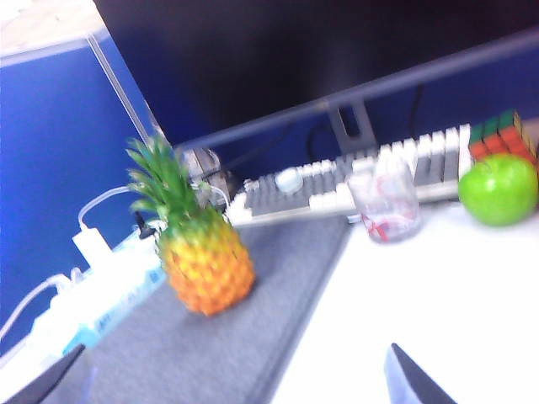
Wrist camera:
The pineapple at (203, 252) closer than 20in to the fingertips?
Yes.

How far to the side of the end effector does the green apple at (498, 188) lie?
9.6in to the right.

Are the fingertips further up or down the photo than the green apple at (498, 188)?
Down.

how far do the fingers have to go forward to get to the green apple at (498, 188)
11.9in.

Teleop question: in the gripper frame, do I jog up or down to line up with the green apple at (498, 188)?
Down.

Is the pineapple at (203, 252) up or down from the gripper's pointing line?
Down.

